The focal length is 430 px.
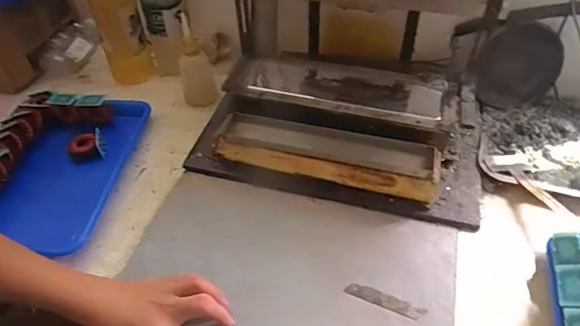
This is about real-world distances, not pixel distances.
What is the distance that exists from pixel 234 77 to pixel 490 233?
47.0 centimetres

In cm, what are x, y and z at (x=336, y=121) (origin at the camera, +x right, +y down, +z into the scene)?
(7.1, -6.3, 65.0)

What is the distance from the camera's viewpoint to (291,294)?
54.2 centimetres

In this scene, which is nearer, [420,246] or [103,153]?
[420,246]

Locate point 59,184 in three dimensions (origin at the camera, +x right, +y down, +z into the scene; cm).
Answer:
(-37.1, 3.5, 69.0)

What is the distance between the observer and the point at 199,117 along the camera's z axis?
0.801 m

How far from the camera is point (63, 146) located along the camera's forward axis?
737mm

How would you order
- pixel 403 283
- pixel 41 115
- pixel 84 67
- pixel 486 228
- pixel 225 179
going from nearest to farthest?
pixel 403 283
pixel 486 228
pixel 225 179
pixel 41 115
pixel 84 67

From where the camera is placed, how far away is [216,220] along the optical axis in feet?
2.094

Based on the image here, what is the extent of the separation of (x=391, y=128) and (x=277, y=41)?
1.016 ft

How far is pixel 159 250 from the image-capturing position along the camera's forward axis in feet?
1.981

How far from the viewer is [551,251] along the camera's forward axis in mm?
526

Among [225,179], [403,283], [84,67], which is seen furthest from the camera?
[84,67]

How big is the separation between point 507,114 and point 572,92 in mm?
130

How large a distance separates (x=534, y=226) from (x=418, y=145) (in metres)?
0.193

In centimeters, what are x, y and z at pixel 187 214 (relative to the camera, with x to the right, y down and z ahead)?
(-15.5, 7.8, 64.8)

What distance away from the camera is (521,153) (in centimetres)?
68.2

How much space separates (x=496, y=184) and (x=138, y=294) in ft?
1.730

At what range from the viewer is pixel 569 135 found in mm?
725

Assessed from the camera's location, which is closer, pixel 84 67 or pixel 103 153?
pixel 103 153

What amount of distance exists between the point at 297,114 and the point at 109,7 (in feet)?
1.386

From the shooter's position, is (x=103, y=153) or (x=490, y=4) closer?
(x=490, y=4)

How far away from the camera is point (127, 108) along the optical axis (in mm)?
810
